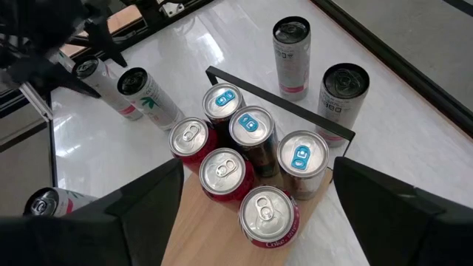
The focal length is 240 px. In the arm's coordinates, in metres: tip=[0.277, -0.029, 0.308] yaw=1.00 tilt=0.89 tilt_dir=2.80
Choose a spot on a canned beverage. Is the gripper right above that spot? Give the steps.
Canned beverage: pixel (268, 213)
Spot straight below the gripper: (287, 222)
Offset right in the image: about -0.017 m
Offset up in the image: about 0.008 m
Image right, in the arm's axes = (cos(yaw), sin(yaw)) = (cos(1.00), sin(1.00)) = (0.540, 0.841)
Image up, in the arm's axes = (-sin(yaw), cos(yaw)) = (-0.841, 0.540)
Move = offset right * image right + offset up * image up = -0.017 * (0.540, 0.841) + 0.008 * (-0.841, 0.540) = (-0.016, -0.010) m
Target = tip + move = (0.277, -0.029) + (-0.016, -0.010) = (0.261, -0.039) m
Distance to move = sqrt((-0.016)^2 + (-0.010)^2) = 0.019 m
Lined up (within 0.02 m)? 0.019 < 0.02, so yes
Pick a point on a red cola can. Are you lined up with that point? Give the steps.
Red cola can: pixel (193, 135)
Spot straight below the gripper: (287, 222)
Offset right in the image: about -0.105 m
Offset up in the image: about 0.105 m
Image right, in the arm's axes = (cos(yaw), sin(yaw)) = (cos(1.00), sin(1.00)) = (0.540, 0.841)
Image up, in the arm's axes = (-sin(yaw), cos(yaw)) = (-0.841, 0.540)
Move = offset right * image right + offset up * image up = -0.105 * (0.540, 0.841) + 0.105 * (-0.841, 0.540) = (-0.145, -0.032) m
Target = tip + move = (0.277, -0.029) + (-0.145, -0.032) = (0.132, -0.061) m
Distance to move = sqrt((-0.145)^2 + (-0.032)^2) = 0.148 m
Lined up (within 0.02 m)? 0.148 >= 0.02, so no
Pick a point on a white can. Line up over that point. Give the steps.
White can: pixel (91, 70)
Spot straight below the gripper: (287, 222)
Offset right in the image: about -0.319 m
Offset up in the image: about 0.265 m
Image right, in the arm's axes = (cos(yaw), sin(yaw)) = (cos(1.00), sin(1.00)) = (0.540, 0.841)
Image up, in the arm's axes = (-sin(yaw), cos(yaw)) = (-0.841, 0.540)
Move = offset right * image right + offset up * image up = -0.319 * (0.540, 0.841) + 0.265 * (-0.841, 0.540) = (-0.395, -0.125) m
Target = tip + move = (0.277, -0.029) + (-0.395, -0.125) = (-0.118, -0.154) m
Distance to move = sqrt((-0.395)^2 + (-0.125)^2) = 0.414 m
Lined up to begin with (within 0.02 m)? 0.414 >= 0.02, so no
